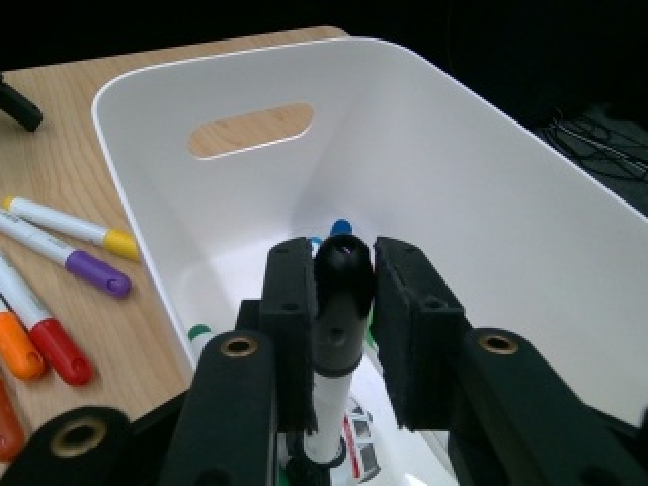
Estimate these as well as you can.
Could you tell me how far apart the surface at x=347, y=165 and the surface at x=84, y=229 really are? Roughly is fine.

Approx. 193 millimeters

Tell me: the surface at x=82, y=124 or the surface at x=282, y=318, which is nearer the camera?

The surface at x=282, y=318

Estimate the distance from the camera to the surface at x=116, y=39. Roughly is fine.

Approx. 1020 millimeters

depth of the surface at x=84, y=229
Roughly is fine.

Approx. 305 millimeters

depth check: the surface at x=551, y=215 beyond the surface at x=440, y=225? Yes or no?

No

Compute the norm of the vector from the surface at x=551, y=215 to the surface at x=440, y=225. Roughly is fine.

Approx. 76 millimeters

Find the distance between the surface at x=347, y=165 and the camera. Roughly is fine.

Approx. 320 millimeters

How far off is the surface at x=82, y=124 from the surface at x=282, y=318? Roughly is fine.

Approx. 416 millimeters

